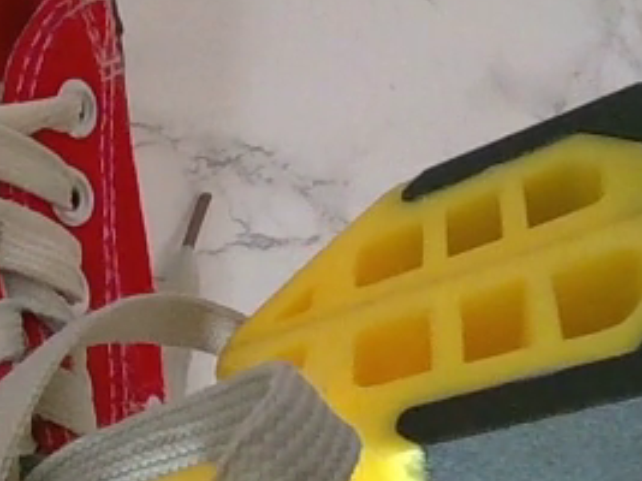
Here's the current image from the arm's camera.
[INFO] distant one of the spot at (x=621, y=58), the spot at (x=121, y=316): The spot at (x=621, y=58)
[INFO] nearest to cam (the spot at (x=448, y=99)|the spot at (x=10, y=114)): The spot at (x=10, y=114)
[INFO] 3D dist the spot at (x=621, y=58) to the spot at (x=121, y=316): 39cm
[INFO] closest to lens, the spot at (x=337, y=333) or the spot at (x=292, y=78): The spot at (x=337, y=333)
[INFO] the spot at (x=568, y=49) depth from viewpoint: 42cm
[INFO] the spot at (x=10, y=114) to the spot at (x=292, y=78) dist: 13cm
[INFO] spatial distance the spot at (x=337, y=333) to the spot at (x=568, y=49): 33cm
